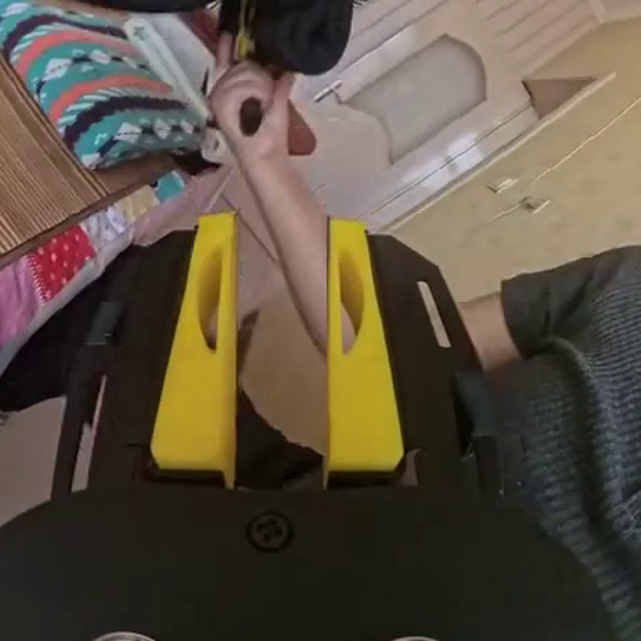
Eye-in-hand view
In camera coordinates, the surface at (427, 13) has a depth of 196 cm.
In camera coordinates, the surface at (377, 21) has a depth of 201 cm.
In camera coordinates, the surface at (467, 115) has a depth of 230 cm.
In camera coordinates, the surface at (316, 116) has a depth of 233 cm.
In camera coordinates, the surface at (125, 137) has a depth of 55 cm.
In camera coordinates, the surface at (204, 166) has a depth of 97 cm.
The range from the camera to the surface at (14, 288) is 40 cm.
